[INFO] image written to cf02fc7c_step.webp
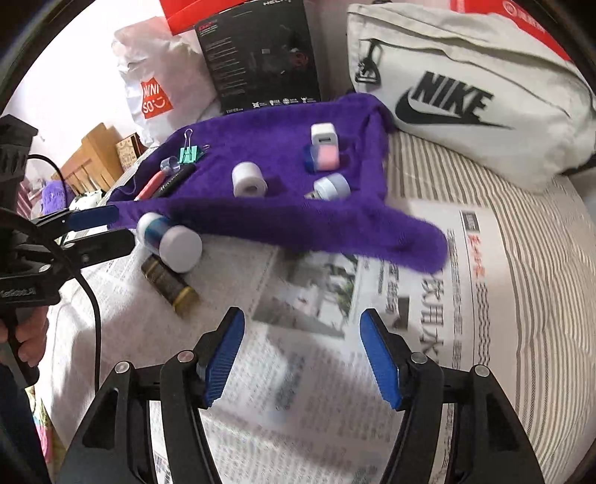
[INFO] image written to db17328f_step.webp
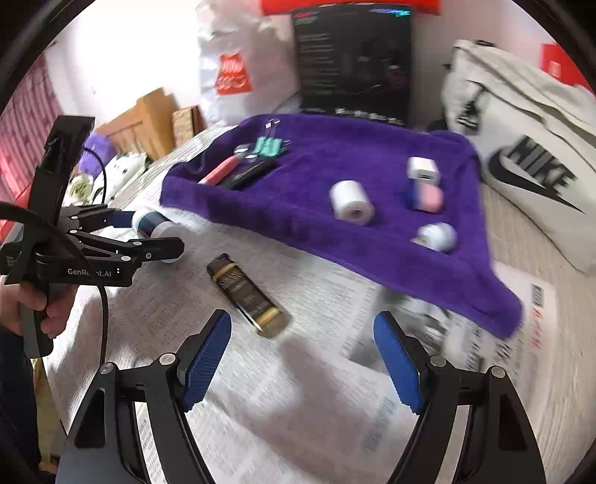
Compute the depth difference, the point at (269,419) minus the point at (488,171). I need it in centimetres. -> -9.6
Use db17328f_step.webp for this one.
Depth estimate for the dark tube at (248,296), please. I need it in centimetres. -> 15.7
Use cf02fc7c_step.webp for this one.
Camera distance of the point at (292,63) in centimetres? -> 28.6
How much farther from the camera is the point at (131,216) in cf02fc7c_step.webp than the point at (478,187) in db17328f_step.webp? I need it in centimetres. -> 4.9
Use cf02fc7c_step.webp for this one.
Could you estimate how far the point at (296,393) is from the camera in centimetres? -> 10.9
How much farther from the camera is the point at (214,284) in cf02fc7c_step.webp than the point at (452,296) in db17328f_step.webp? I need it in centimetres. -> 3.5
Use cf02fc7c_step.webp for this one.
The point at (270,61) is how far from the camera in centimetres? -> 28.9
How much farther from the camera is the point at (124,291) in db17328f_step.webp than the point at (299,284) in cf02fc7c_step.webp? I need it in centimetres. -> 2.5
